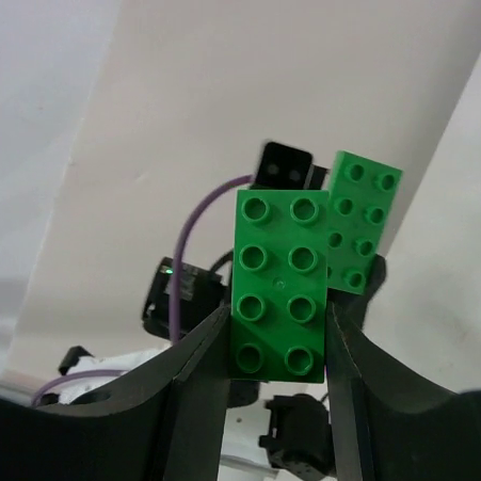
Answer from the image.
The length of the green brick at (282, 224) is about 0.061 m.
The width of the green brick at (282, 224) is 0.030 m.
